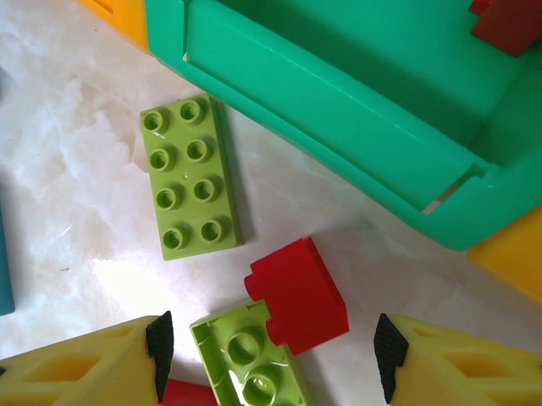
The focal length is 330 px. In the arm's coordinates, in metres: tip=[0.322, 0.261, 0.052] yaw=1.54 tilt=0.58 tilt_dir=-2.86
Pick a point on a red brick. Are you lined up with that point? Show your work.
Red brick: pixel (298, 294)
Spot straight below the gripper: (280, 322)
Error right in the image ≈ 0.006 m
Error up in the image ≈ 0.009 m
Image right, in the arm's axes = (cos(yaw), sin(yaw)) = (cos(1.54), sin(1.54)) = (0.031, 1.000)
Image up, in the arm's axes = (-sin(yaw), cos(yaw)) = (-1.000, 0.031)
Move = error right × image right + error up × image up = 0.006 × (0.031, 1.000) + 0.009 × (-1.000, 0.031) = (-0.009, 0.006) m
Goal = tip + move = (0.322, 0.261) + (-0.009, 0.006) = (0.313, 0.267) m
Distance to move = √((-0.009)² + 0.006²) = 0.011 m
Lined up (within 0.02 m)? 0.011 < 0.02, so yes
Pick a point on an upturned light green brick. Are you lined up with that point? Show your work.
Upturned light green brick: pixel (250, 364)
Spot straight below the gripper: (280, 322)
Error right in the image ≈ -0.014 m
Error up in the image ≈ -0.019 m
Image right, in the arm's axes = (cos(yaw), sin(yaw)) = (cos(1.54), sin(1.54)) = (0.031, 1.000)
Image up, in the arm's axes = (-sin(yaw), cos(yaw)) = (-1.000, 0.031)
Move = error right × image right + error up × image up = -0.014 × (0.031, 1.000) + (-0.019) × (-1.000, 0.031) = (0.019, -0.015) m
Goal = tip + move = (0.322, 0.261) + (0.019, -0.015) = (0.341, 0.246) m
Distance to move = √(0.019² + (-0.015)²) = 0.024 m
Lined up (within 0.02 m)? 0.024 ≥ 0.02, so no
